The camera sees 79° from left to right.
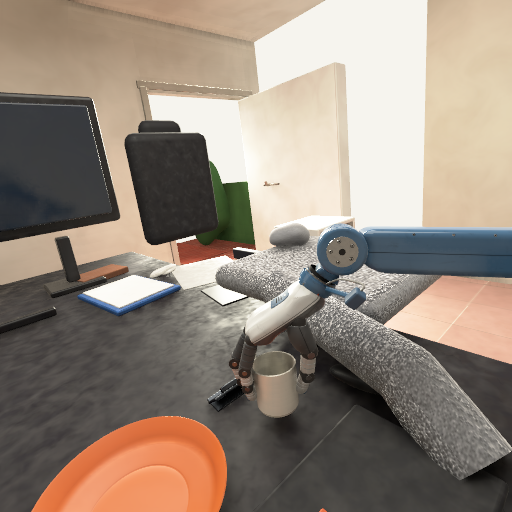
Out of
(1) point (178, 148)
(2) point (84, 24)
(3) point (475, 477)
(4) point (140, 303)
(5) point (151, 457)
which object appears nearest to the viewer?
(3) point (475, 477)

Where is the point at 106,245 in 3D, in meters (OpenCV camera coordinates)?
(-1.642, -0.115, 3.404)

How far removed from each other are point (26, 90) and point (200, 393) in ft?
11.06

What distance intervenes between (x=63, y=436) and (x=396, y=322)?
2311 mm

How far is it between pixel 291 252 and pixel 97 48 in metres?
3.35

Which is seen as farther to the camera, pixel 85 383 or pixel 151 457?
pixel 85 383

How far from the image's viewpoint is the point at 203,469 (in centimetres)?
50.9

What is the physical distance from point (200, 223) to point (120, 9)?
8.718 ft

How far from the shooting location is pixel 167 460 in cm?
54.1

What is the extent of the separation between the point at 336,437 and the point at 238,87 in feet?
15.17

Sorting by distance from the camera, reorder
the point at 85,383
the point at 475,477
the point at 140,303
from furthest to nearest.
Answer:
the point at 140,303 > the point at 85,383 > the point at 475,477

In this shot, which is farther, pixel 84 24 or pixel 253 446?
pixel 84 24

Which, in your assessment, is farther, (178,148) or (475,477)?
(178,148)

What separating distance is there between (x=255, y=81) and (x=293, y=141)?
140.9 cm

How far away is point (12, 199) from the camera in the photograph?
4.581ft

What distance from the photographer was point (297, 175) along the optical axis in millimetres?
3874

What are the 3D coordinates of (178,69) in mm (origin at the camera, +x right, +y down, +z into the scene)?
(-927, -2230, 3705)

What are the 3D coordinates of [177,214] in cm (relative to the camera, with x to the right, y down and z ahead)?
(-53.6, -28.3, 211.5)

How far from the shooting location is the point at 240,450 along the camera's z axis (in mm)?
554

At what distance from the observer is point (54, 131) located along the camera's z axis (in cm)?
146.9

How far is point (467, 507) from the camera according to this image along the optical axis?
1.339 ft

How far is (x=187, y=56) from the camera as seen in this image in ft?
12.33

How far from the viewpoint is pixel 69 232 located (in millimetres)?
3153
